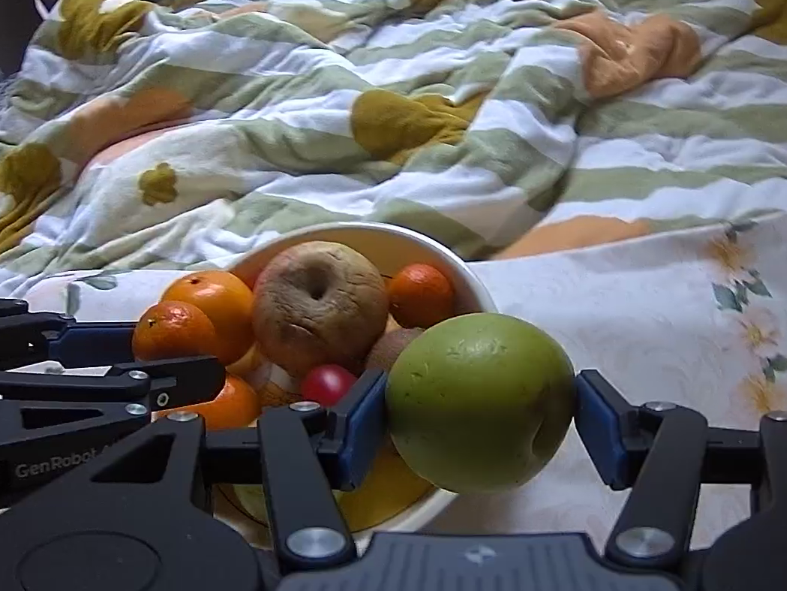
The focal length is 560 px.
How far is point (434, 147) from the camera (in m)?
0.605
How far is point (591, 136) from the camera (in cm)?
68.8
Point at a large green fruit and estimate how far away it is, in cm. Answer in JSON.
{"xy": [480, 397], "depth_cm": 11.8}
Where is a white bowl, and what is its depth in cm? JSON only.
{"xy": [388, 248], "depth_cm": 31.4}
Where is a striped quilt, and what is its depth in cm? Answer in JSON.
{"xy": [581, 99], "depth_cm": 69.7}
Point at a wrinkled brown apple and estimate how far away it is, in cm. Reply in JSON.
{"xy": [318, 299], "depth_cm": 25.8}
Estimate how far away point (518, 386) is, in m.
0.120
